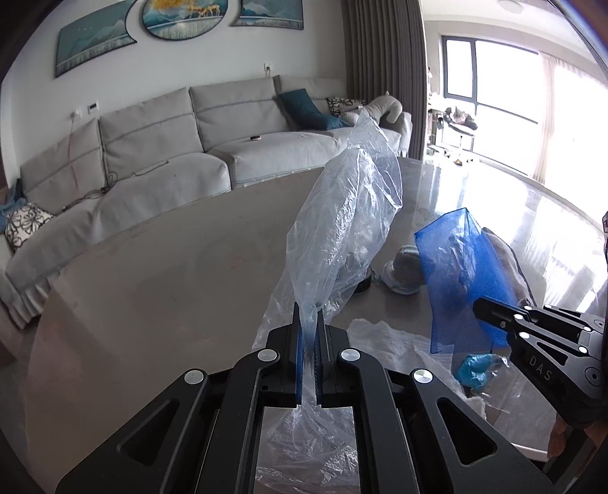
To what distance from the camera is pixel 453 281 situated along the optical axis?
0.179 meters

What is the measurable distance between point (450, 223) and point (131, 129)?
5.894ft

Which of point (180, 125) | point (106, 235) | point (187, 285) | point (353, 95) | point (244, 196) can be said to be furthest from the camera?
point (353, 95)

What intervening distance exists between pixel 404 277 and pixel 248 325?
18.2cm

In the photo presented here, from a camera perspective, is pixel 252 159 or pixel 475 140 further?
pixel 475 140

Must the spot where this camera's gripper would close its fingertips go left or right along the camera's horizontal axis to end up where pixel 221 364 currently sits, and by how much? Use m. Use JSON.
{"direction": "left", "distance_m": 0.082}

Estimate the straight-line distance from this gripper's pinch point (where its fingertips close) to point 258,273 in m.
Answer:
0.192

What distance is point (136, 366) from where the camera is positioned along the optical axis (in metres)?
0.191

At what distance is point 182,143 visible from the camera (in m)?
1.318

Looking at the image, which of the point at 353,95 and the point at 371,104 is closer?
the point at 371,104

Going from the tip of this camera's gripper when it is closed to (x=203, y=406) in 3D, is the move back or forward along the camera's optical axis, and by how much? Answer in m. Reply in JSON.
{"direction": "back", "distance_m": 0.076}

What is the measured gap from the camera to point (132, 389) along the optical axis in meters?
0.168

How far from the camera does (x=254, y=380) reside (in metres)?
0.063

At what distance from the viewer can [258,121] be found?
1571 millimetres

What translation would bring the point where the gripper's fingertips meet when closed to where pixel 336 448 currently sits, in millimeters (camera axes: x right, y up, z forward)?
(25, -118, 7)

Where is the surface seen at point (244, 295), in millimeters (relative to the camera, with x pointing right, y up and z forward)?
(-74, -50, 280)

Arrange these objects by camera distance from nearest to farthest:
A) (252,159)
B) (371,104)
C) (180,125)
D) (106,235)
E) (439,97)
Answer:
(106,235)
(252,159)
(180,125)
(371,104)
(439,97)

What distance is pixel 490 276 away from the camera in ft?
0.472

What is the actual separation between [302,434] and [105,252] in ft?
1.718

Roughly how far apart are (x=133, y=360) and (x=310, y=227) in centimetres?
26.0

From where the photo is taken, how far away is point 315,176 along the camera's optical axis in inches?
24.94

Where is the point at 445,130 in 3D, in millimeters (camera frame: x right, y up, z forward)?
(2227, 1962, 2829)

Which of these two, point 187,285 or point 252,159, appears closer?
point 187,285

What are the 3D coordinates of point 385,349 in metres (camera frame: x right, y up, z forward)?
(0.080, -0.093, 0.209)

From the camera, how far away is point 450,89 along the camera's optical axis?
258.6 cm

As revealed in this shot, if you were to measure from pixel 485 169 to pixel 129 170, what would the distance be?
402.9cm

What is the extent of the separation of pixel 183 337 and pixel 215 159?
110.5 cm
